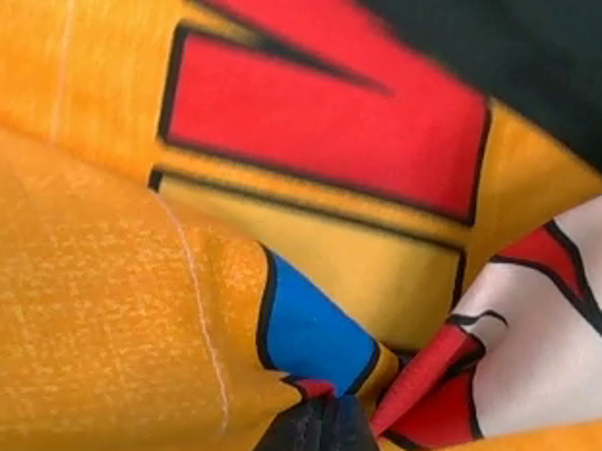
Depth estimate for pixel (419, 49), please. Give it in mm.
189 mm

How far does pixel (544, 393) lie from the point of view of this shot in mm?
157 mm

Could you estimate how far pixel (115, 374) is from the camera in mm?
151 mm

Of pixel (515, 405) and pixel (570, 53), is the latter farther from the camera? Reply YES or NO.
YES

